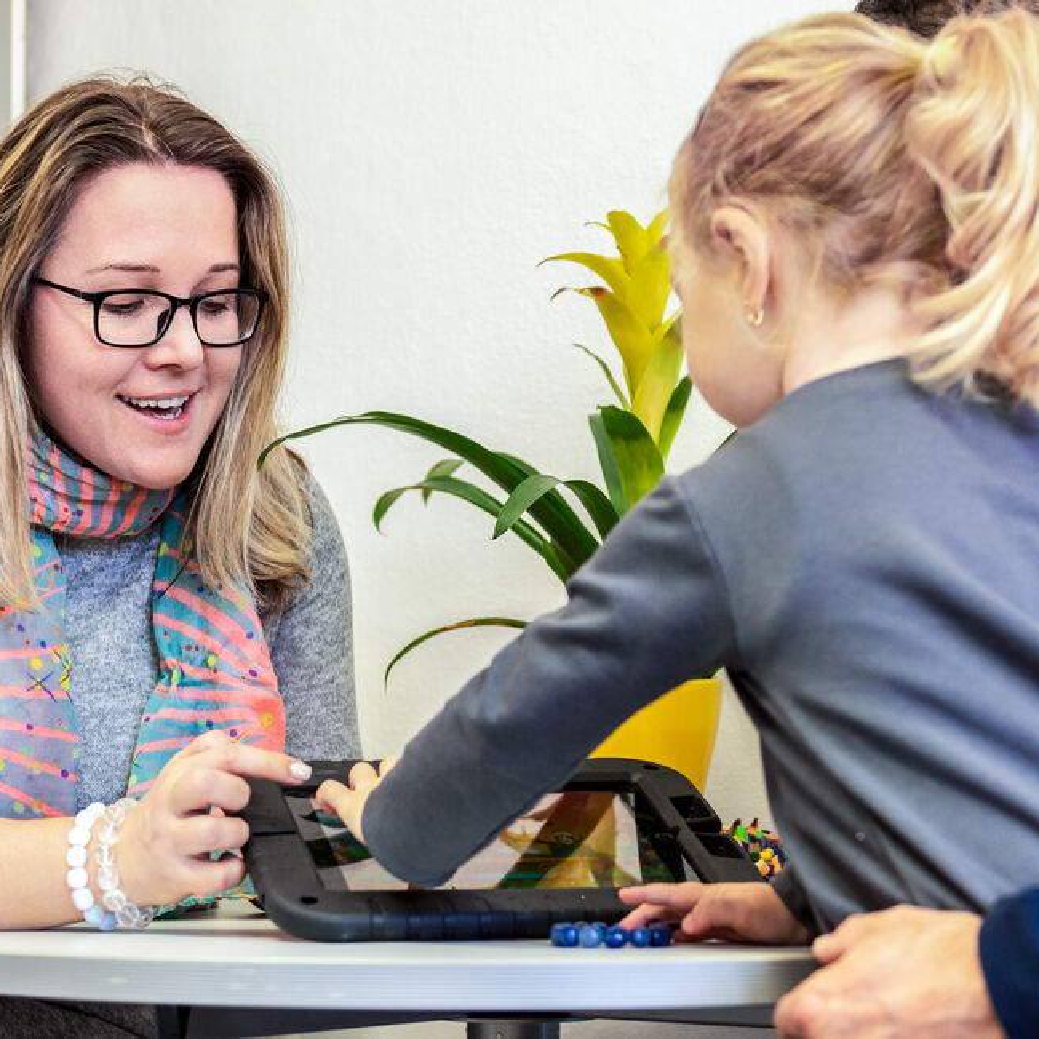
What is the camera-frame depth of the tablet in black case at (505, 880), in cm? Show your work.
Edge pixels: (243, 860), (747, 854)
Physical size across the view ≈ 30.9 cm
Size in pixels = √((747 − 243)² + (860 − 854)²) = 504 px
Focal length ≈ 1650 px
Depth = focal length × physical size / size in pixels = 1650 × 30.9 / 504 = 101.2 cm
